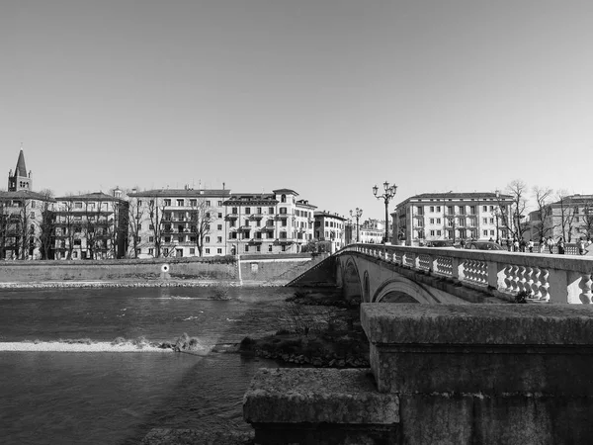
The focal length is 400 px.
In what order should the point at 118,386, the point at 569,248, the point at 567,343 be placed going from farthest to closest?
the point at 569,248
the point at 118,386
the point at 567,343

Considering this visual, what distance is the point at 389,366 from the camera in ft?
8.53

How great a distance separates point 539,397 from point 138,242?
82.7m

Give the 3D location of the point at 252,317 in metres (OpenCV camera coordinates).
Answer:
(-3.77, 8.19, 34.28)

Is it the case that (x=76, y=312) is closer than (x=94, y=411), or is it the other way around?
(x=94, y=411)

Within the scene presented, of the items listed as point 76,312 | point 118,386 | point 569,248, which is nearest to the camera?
point 118,386

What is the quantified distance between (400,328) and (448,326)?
0.31 m

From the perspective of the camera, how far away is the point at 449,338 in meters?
2.55

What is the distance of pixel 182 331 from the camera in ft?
92.4

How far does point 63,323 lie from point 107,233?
50.0 meters

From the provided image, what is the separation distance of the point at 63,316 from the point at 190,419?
26.5m

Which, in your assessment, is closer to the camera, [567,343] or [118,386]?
[567,343]

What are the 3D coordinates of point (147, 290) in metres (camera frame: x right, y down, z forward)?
(-20.80, 9.47, 55.84)

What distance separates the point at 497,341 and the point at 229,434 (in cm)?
199

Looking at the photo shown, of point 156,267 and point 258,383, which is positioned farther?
point 156,267

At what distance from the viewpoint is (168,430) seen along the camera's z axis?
120 inches

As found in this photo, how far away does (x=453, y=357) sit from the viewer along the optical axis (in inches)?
102

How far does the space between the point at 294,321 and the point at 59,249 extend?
6591 centimetres

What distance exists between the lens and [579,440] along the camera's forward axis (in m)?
2.54

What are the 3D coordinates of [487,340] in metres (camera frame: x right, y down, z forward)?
(1.21, 0.75, 2.53)

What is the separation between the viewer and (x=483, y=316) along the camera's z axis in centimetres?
254

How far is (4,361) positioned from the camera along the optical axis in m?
20.6

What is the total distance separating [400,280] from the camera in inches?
699
